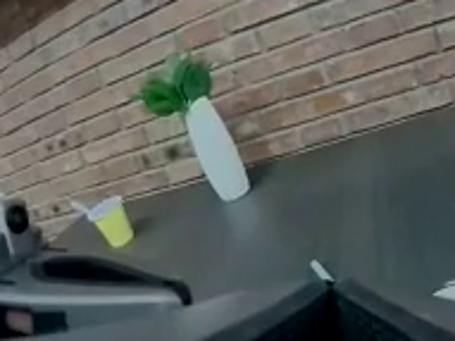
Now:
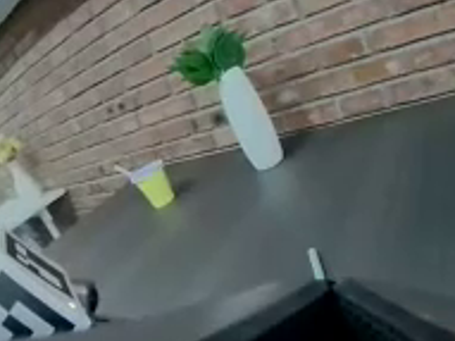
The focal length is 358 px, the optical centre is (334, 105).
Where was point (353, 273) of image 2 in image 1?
[352, 273]
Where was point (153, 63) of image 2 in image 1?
[102, 96]
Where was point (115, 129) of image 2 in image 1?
[54, 169]
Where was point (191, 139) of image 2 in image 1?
[141, 176]
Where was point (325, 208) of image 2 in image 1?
[311, 226]
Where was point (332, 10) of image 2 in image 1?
[294, 44]
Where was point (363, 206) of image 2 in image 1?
[350, 219]
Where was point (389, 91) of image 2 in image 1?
[347, 120]
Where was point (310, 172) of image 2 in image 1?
[280, 201]
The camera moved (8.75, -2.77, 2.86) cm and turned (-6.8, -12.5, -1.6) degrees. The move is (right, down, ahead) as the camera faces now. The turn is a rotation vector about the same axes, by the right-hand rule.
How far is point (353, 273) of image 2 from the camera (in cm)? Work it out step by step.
In image 1: (352, 273)
Lens distortion: too large to triangulate
Estimated depth ~ 34.7 cm
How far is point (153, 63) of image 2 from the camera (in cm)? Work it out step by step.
In image 1: (102, 96)
Lens distortion: too large to triangulate
Estimated depth ~ 90.9 cm
